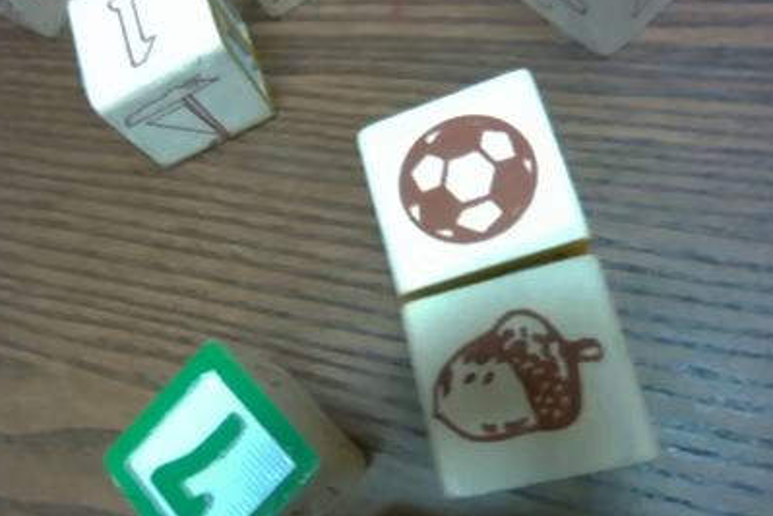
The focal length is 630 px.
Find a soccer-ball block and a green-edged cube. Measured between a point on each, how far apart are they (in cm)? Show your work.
Soccer-ball block: at (467, 167), depth: about 9.8 cm
Green-edged cube: at (231, 456), depth: about 10.1 cm
Difference across the image: about 5.9 cm
Depth difference = 10.1 - 9.8 = 0.3 cm
Total distance = sqrt(difference across the image^2 + depth difference^2) = sqrt(5.9^2 + 0.3^2) = 5.9 cm
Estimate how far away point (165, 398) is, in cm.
10.6
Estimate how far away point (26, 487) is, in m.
0.15
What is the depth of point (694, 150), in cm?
11.6
